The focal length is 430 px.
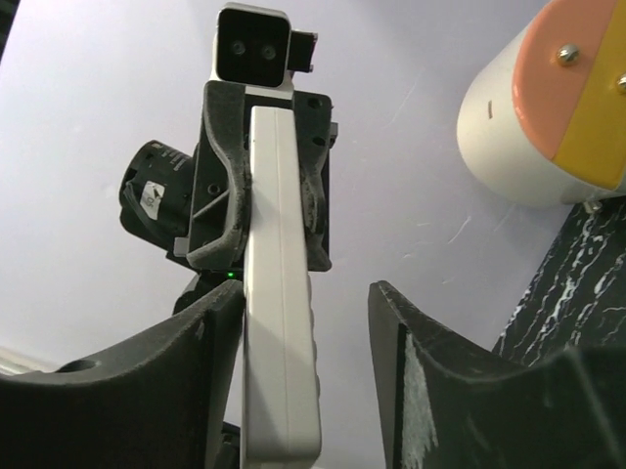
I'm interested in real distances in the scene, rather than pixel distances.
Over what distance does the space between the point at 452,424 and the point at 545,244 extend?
2.475 ft

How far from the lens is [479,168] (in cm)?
58.3

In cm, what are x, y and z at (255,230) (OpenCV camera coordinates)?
(-1.9, -0.1, 14.4)

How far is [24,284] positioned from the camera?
0.768 meters

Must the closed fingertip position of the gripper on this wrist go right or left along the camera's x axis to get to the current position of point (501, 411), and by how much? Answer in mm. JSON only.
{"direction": "right", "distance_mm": 24}

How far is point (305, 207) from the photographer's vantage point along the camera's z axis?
0.538 feet

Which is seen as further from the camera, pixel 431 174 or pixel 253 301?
pixel 431 174

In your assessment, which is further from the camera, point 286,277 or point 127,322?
point 127,322

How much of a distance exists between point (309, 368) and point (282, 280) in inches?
1.16

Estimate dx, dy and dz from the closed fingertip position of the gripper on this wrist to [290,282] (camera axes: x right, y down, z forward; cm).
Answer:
(-0.4, -0.4, -1.7)

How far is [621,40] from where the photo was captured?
0.461 m

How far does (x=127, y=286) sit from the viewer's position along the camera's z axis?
761 millimetres

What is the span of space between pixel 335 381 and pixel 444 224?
13.77 inches

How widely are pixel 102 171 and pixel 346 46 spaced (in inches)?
17.80

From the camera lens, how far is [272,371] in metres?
0.113

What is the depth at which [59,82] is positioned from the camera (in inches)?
27.34

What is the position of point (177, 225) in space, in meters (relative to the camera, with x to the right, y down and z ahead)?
(-0.095, -0.007, 0.302)

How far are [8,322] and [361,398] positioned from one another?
0.664 m

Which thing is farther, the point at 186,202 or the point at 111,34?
the point at 111,34

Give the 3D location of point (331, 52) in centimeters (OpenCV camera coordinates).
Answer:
(2.9, -28.7, 66.7)

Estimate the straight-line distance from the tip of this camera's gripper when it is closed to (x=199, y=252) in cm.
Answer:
6.8

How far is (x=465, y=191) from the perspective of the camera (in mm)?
702

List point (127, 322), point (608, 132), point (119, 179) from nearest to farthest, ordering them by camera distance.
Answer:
point (608, 132)
point (119, 179)
point (127, 322)

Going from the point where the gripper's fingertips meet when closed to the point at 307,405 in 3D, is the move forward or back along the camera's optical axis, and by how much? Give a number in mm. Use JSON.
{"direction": "back", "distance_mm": 42}

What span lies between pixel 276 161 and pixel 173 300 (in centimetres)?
65.6

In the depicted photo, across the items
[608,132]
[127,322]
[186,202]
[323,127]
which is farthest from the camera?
[127,322]

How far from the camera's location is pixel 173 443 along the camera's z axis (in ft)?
0.258
